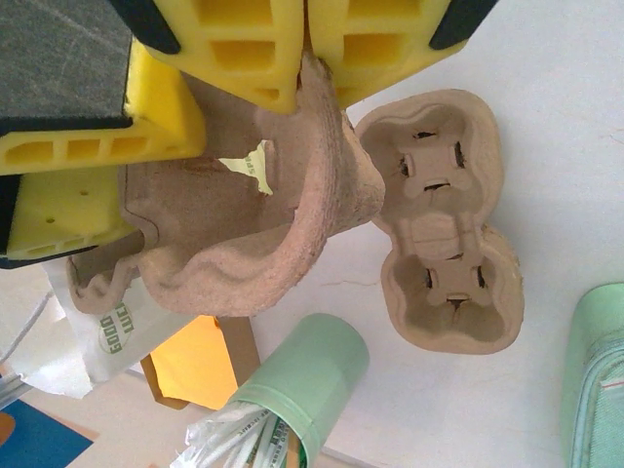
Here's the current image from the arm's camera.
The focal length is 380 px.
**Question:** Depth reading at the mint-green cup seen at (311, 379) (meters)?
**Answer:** ~0.386 metres

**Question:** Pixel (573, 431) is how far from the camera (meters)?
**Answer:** ~0.294 metres

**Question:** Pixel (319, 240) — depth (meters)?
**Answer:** ~0.071 metres

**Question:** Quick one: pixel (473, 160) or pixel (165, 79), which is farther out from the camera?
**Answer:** pixel (473, 160)

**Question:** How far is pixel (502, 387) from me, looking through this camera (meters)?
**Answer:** ~0.403 metres

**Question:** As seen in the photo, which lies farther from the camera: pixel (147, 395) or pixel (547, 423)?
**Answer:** pixel (147, 395)

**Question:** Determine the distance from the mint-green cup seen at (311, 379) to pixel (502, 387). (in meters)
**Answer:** ~0.204 metres

